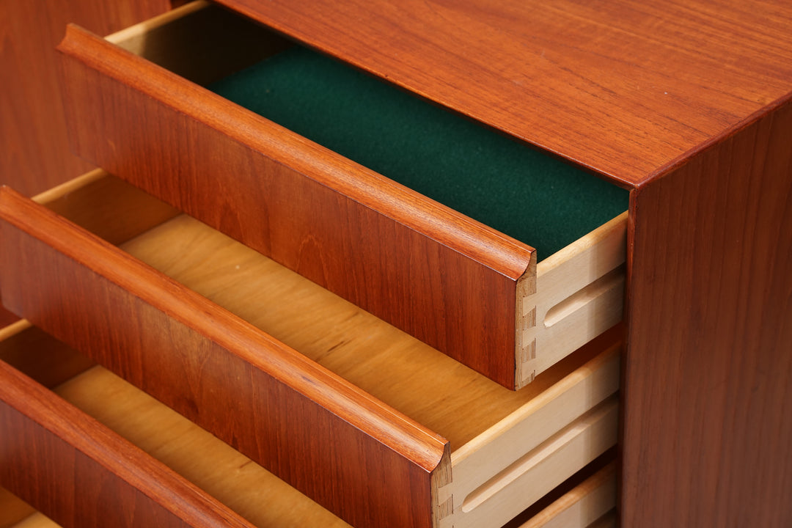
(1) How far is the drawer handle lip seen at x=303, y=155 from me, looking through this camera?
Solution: 1.48 metres
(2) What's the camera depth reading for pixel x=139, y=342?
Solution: 1.59 metres
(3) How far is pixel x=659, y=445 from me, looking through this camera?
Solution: 1.53 metres
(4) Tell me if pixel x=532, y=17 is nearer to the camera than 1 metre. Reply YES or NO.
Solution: NO
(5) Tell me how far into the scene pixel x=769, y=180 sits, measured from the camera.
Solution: 1.47 metres
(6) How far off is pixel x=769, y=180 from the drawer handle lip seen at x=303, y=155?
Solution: 0.38 metres
